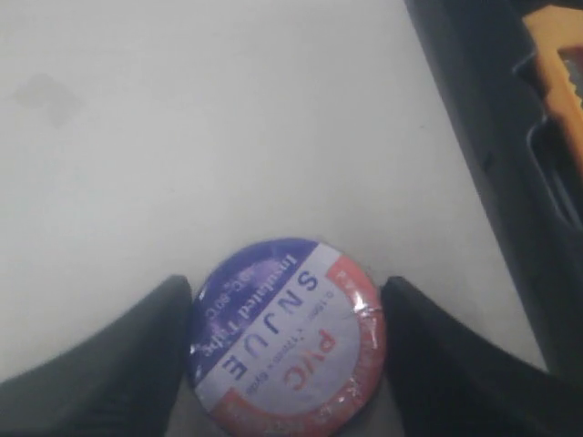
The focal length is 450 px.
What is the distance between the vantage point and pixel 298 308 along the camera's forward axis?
0.11 m

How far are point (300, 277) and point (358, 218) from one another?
40 millimetres

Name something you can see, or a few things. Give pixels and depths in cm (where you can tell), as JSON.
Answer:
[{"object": "black tape roll", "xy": [287, 338]}, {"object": "toolbox wall", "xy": [492, 155], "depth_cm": 14.2}]

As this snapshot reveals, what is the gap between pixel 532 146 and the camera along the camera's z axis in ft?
0.45

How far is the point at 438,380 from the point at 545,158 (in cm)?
8.0

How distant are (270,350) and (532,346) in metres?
0.08

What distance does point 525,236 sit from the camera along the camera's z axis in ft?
0.43

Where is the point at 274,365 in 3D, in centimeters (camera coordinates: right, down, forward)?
(-0.4, 4.0, 10.8)

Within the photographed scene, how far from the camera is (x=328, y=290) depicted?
11.4 centimetres

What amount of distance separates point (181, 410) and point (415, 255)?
101 mm

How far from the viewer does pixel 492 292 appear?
5.43 inches

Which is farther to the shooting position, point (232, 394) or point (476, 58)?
point (476, 58)

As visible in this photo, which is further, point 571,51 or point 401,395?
point 571,51

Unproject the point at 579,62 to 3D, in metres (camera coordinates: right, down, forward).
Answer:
(0.094, -0.044, 0.147)

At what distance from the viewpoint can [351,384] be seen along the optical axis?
66mm

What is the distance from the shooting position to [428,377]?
0.314ft

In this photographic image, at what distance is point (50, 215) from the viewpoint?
0.15m

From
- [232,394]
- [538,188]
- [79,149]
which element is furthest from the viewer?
[79,149]
